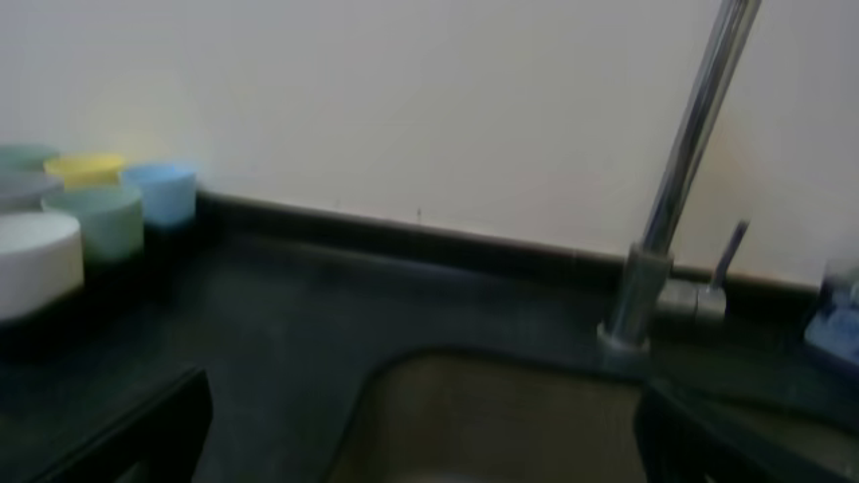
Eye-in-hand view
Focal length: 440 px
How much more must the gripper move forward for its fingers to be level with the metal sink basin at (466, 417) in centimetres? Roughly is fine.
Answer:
15 centimetres
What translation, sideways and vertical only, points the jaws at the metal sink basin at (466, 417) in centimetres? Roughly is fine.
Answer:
right by 3 centimetres / down by 19 centimetres
